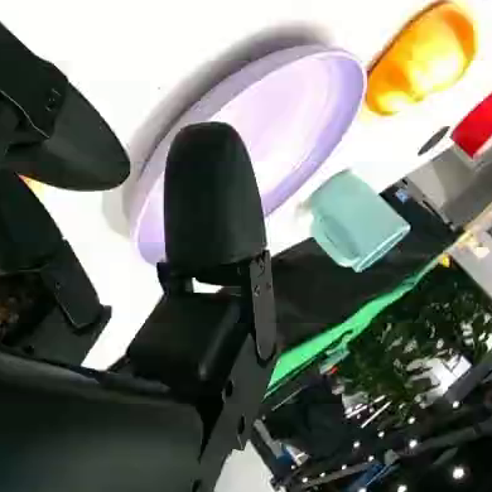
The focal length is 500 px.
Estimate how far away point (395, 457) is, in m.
4.254
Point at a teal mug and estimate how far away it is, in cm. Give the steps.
Pixel: (358, 221)
Edges: (323, 250), (379, 195)
Span in the image = √((379 − 323)² + (250 − 195)²) = 78 px
True span ≈ 8.6 cm
Distance = focal length × true span ÷ span in the image = 500 × 8.6 ÷ 78 = 55.1 cm
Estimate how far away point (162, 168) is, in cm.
26.4
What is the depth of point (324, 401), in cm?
366.5
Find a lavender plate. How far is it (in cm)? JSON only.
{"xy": [287, 106], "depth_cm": 34.3}
